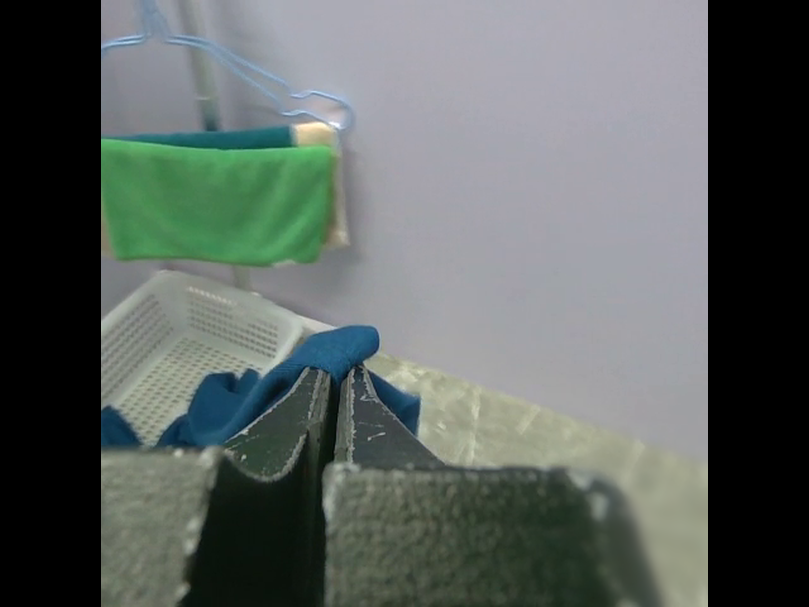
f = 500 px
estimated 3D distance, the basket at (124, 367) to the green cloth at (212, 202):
316 mm
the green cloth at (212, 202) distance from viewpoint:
606 mm
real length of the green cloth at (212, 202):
277 mm
